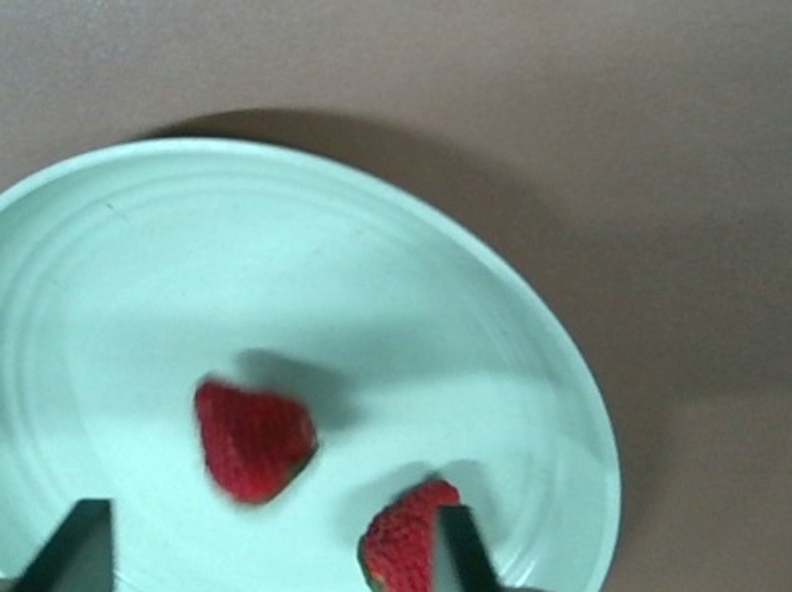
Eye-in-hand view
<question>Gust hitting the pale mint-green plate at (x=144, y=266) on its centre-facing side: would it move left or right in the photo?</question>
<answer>Left.</answer>
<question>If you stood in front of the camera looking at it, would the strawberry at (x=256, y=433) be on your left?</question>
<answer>No.</answer>
